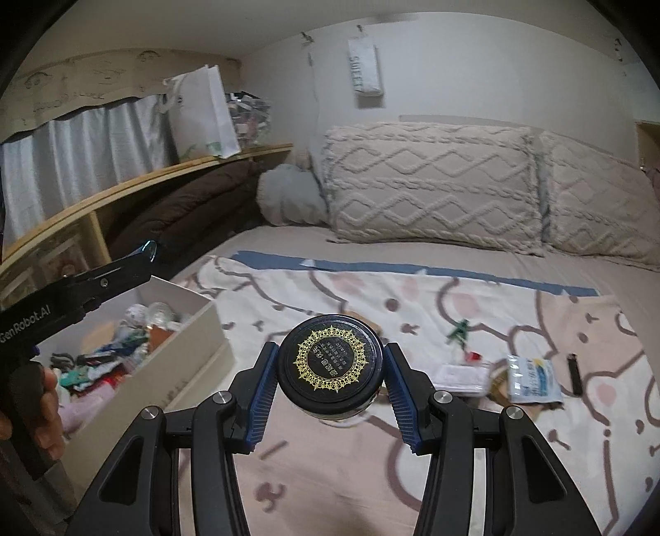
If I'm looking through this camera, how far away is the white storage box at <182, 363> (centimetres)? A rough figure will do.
25 centimetres

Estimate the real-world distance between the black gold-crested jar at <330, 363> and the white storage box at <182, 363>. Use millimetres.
239 millimetres

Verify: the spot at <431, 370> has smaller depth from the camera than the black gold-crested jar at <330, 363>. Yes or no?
no

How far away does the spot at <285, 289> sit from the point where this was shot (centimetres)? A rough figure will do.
50 centimetres

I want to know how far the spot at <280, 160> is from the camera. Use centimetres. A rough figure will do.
117 centimetres

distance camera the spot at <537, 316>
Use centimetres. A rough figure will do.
32 centimetres

